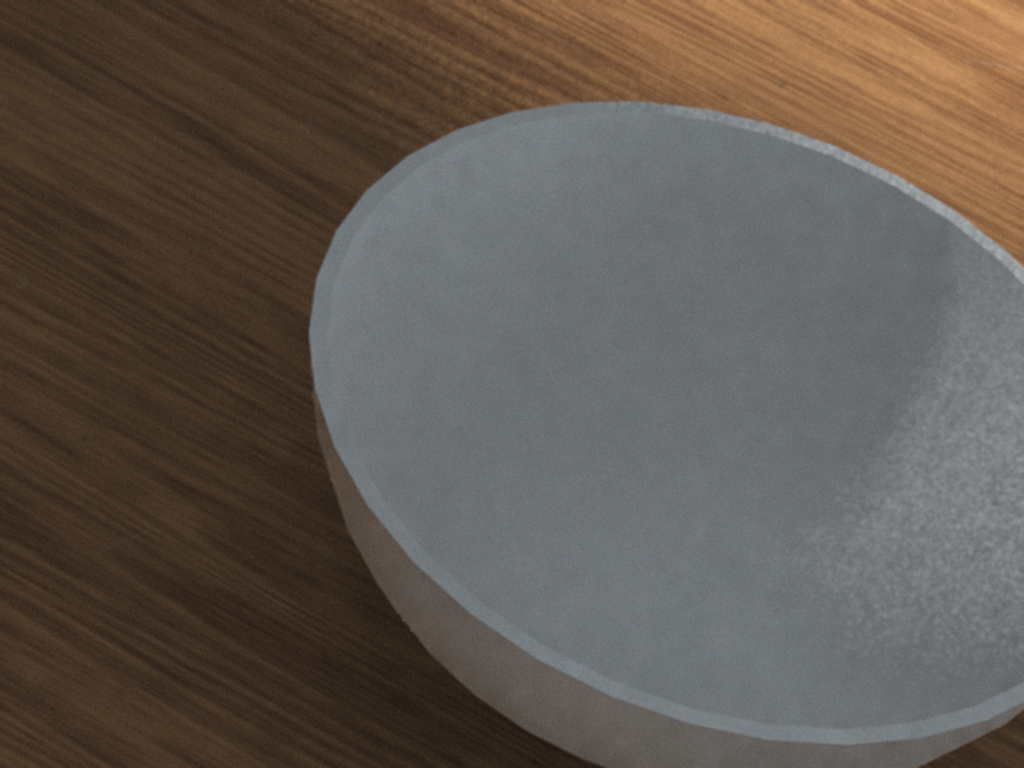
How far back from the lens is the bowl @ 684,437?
Close to 0.63m.
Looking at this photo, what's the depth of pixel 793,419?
Maybe 0.63m.
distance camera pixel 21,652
Depth: 0.57m.
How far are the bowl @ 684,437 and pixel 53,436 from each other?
About 0.12m apart.
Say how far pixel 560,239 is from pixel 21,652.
Best guess: 0.13m.
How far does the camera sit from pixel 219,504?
Its depth is about 0.60m.
